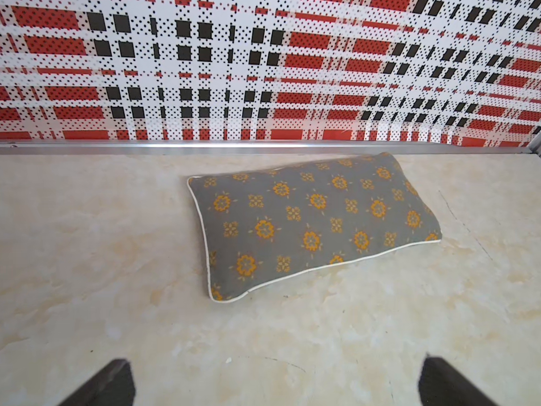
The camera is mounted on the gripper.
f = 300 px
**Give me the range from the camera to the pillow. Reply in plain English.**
That's 39.1cm.

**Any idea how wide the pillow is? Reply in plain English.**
It's about 15.1cm across.

